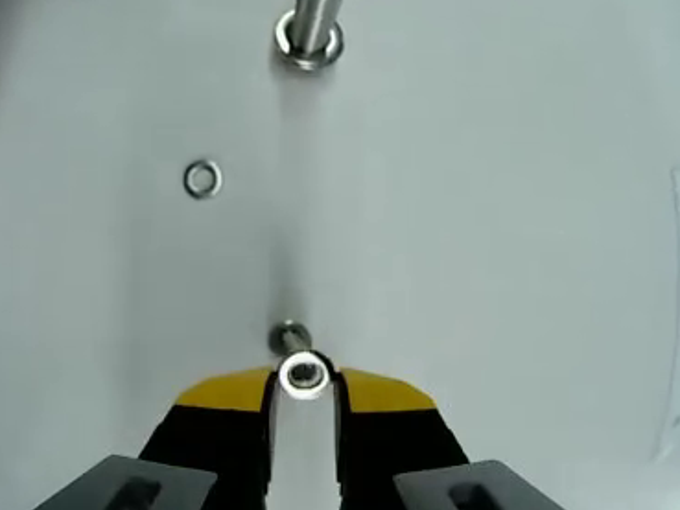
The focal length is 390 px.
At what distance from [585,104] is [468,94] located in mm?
112

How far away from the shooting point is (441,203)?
20.7cm

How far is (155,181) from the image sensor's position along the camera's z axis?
6.90 inches

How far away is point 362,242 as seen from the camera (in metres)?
0.197

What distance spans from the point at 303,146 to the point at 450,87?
3.85 inches

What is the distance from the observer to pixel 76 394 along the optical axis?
164 millimetres

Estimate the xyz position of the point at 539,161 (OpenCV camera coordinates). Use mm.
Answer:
(130, -55, 224)

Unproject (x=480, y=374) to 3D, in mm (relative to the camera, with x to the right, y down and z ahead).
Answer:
(83, 71, 212)

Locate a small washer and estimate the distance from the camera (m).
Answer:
(306, 376), 0.131 m

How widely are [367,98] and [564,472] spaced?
0.306 m

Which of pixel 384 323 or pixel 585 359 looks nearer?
pixel 384 323

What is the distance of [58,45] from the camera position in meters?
0.160

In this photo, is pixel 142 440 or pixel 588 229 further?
pixel 588 229

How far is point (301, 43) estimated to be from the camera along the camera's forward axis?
169 millimetres

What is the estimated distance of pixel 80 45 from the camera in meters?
0.164

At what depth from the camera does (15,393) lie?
155 mm

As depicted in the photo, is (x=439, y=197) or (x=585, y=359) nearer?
(x=439, y=197)

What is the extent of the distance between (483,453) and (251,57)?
272mm
